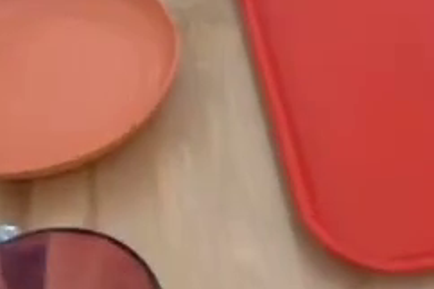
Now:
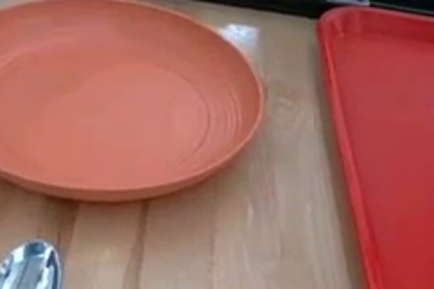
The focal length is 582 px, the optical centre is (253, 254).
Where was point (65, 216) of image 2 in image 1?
[23, 194]
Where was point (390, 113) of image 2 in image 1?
[309, 16]
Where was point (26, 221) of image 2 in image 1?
out of view
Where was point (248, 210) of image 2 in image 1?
[184, 150]
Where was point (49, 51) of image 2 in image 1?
out of view
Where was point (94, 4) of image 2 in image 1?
out of view
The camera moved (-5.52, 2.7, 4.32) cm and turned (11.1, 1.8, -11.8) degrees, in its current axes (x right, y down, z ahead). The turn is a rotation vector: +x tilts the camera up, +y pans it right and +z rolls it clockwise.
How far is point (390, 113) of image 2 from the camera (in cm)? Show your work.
Same point in image 1: (309, 16)
Lens distortion: small
Without the rotation = (309, 16) rotated by (-11.1, -1.8, 11.8) degrees = (322, 153)
Parallax in x = 322 - 390 = -68 px
Pixels from centre = 322 - 253 = 69 px
Depth = (focal length * move right - pixels from centre * move ahead) / parallax = (582 * (-5.52) - 69 * 4.32) / (-68) = (-3212.64 - 298.08) / (-68) = -3510.72 / (-68) = 51.6 cm
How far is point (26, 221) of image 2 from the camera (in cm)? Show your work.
Same point in image 1: out of view, so can't triangulate
Depth: about 37.1 cm
